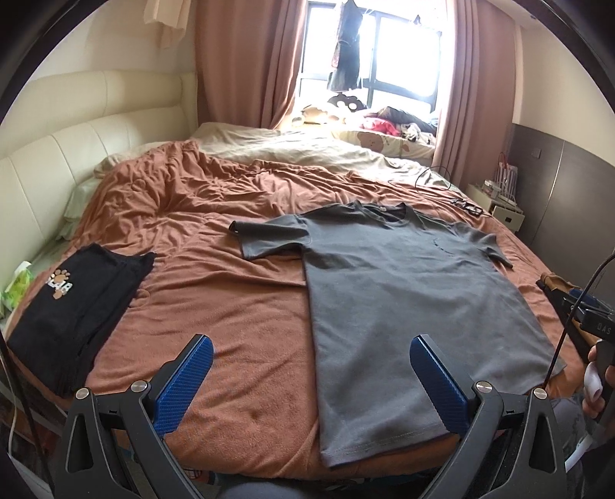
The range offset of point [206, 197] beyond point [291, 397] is 47.2cm.
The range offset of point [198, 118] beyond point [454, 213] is 60.5cm.
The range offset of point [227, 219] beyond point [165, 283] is 24.6cm.
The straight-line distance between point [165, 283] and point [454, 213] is 95.2cm.
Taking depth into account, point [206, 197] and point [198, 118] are 120.1cm apart.
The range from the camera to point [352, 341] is 33.1cm.
